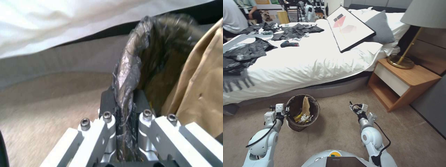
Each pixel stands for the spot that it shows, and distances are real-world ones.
The direct distance between the point at (x=122, y=71) and the point at (x=134, y=62) works out to 17 millimeters.
From the viewpoint of this photo, the point at (x=129, y=66) is 121 millimeters away.
The photo places the point at (x=129, y=68) at a depth of 120 millimeters.
